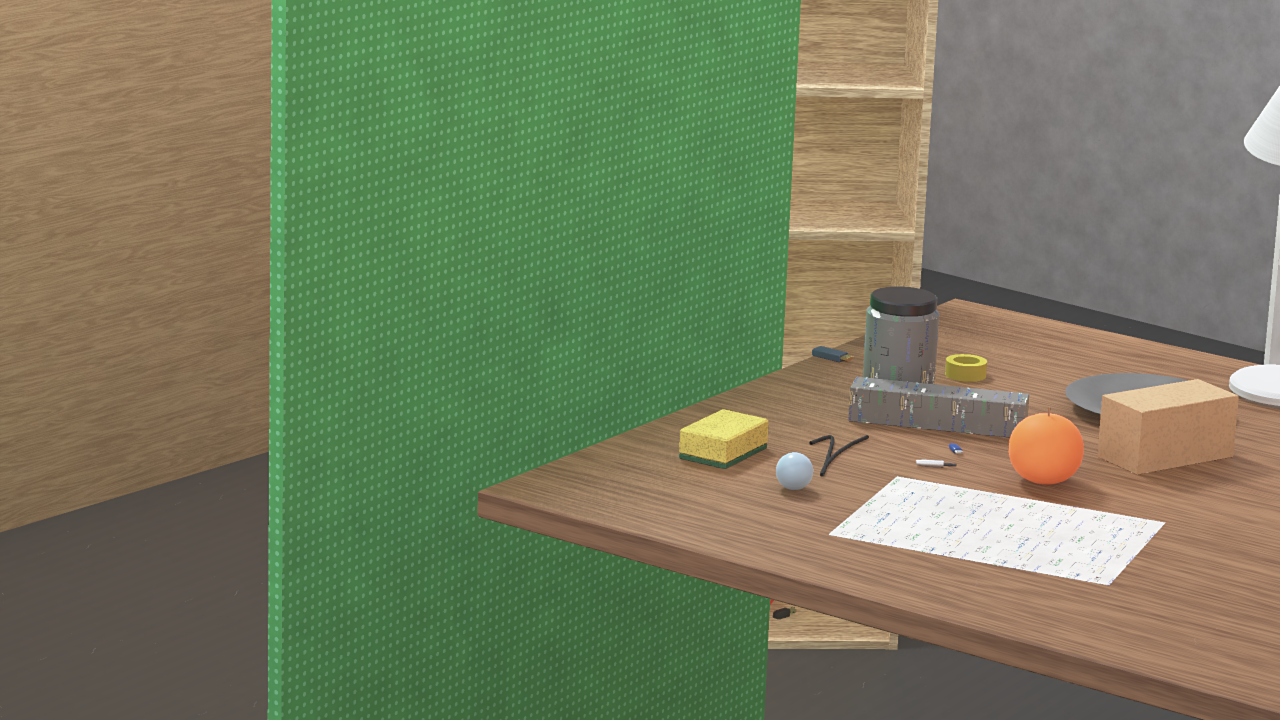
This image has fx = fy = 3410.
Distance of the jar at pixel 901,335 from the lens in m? about 3.87 m
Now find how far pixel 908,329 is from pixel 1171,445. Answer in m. about 0.33 m
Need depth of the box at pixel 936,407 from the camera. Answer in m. about 3.83 m
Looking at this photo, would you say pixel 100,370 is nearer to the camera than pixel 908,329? no
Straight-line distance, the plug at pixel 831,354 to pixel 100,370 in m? about 2.29 m
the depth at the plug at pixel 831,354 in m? about 4.08 m
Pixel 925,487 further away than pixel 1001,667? no
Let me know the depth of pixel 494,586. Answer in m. about 4.10 m
